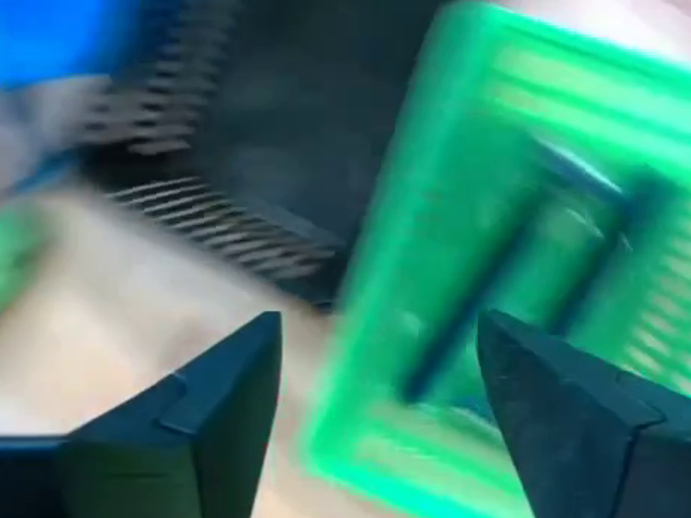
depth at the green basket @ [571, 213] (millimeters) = 185
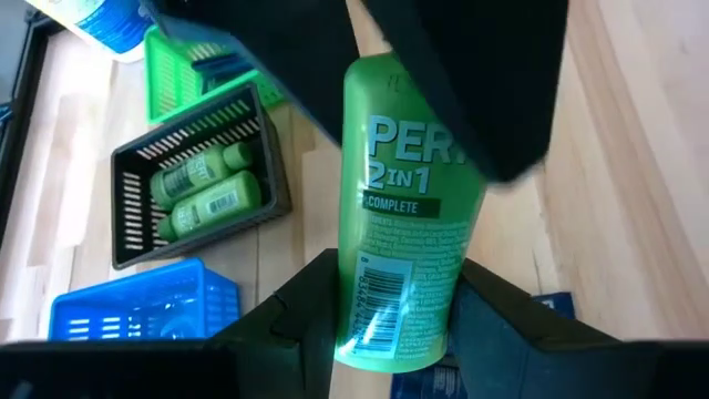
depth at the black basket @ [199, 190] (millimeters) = 314
